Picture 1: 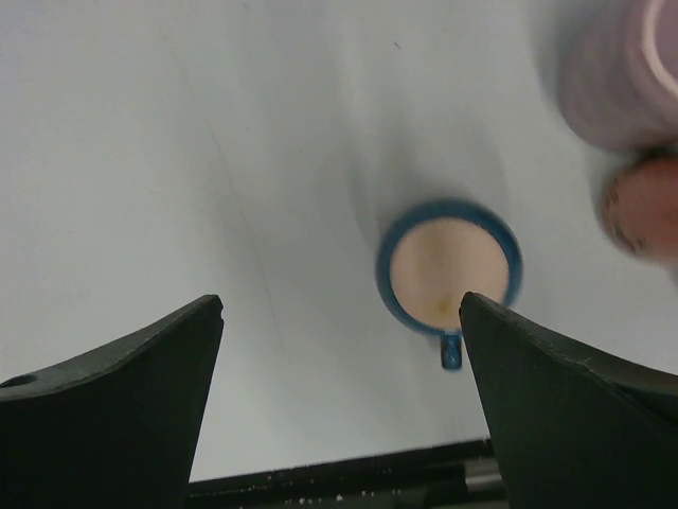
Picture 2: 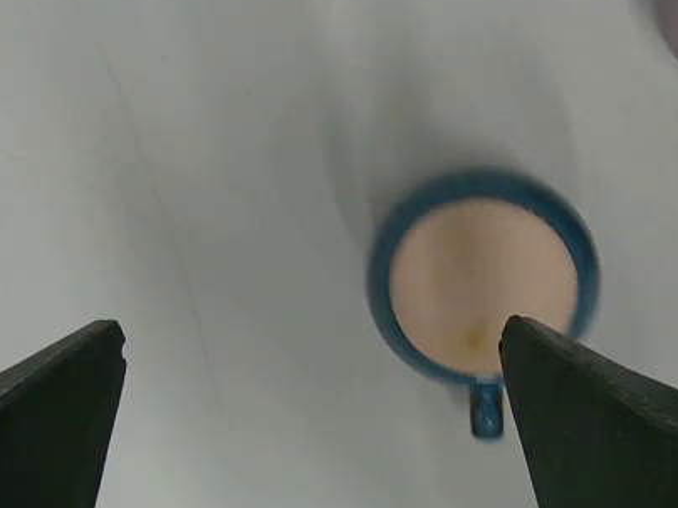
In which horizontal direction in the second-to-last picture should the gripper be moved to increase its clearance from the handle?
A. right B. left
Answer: B
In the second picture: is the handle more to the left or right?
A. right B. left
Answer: A
